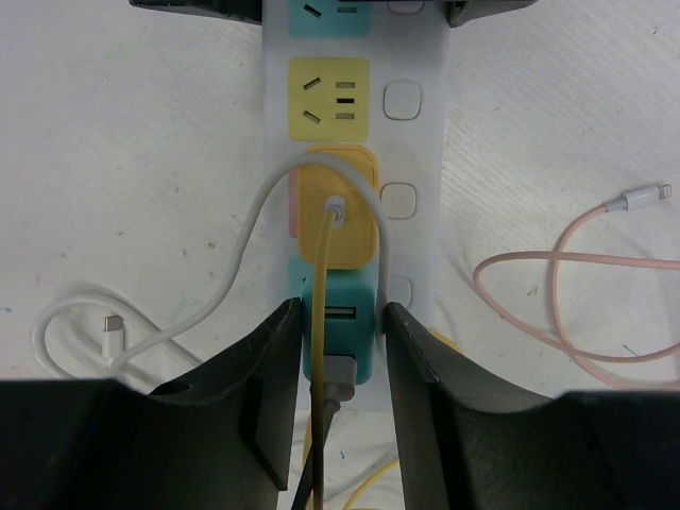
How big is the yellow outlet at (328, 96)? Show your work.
Physical size ≈ 3.3 cm
Opposite edges: (328, 58), (328, 140)
Apparent size = 140 - 58 = 82 px
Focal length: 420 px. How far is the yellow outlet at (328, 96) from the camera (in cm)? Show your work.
Distance from the camera = focal length × physical size / apparent size = 420 × 3.3 / 82 = 16.9 cm
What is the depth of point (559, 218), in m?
0.210
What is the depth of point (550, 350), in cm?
22.4
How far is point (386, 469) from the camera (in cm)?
24.2
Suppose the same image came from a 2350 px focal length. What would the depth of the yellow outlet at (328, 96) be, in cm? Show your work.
Distance from the camera = focal length × physical size / apparent size = 2350 × 3.3 / 82 = 94.6 cm
